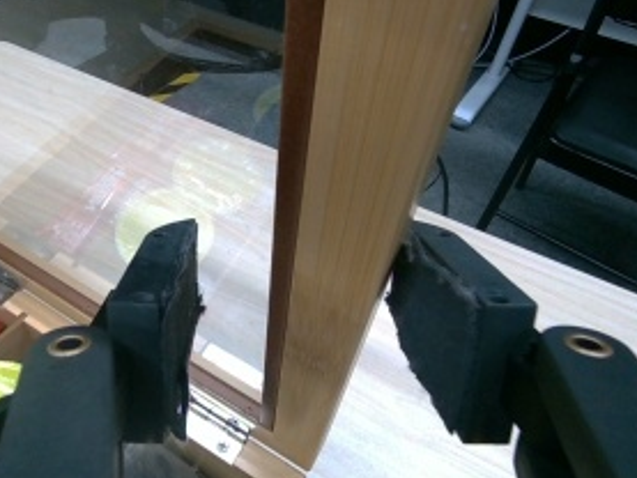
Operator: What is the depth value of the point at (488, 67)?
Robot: 191 centimetres.
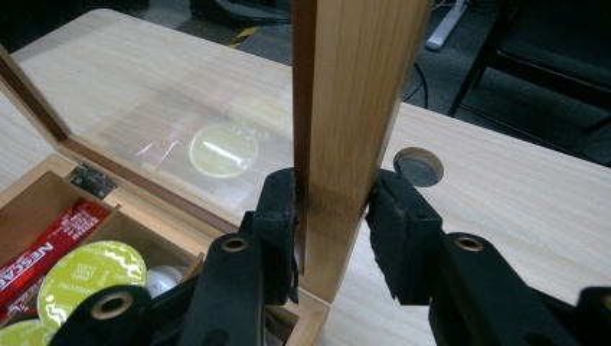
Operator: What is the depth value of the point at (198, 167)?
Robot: 32 centimetres.
